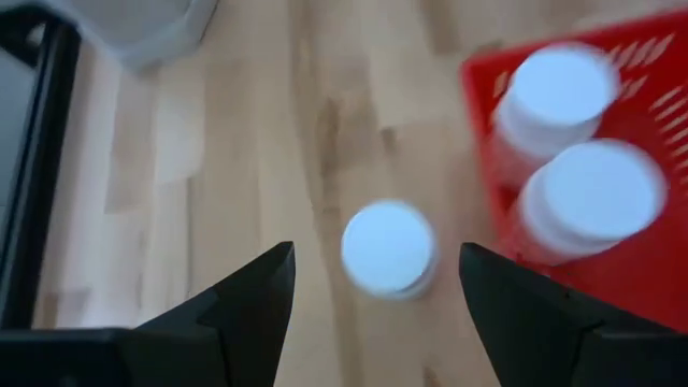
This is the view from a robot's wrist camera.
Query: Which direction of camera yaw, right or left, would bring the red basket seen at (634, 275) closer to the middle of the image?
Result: right
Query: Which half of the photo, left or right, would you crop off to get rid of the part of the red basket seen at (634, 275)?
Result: right
